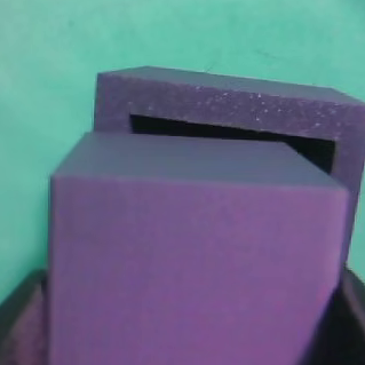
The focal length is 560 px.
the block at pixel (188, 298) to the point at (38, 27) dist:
0.174 m
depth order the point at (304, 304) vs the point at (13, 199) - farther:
the point at (13, 199)
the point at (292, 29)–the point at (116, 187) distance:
0.153 m
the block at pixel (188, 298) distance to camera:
0.109 m
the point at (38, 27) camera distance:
0.243 m
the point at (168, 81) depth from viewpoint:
0.160 m
